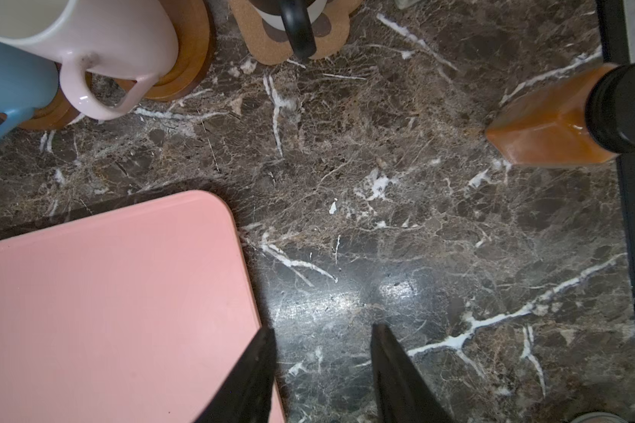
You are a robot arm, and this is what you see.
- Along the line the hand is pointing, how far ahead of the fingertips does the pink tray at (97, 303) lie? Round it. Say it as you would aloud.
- thirteen centimetres
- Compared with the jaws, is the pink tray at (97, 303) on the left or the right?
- left
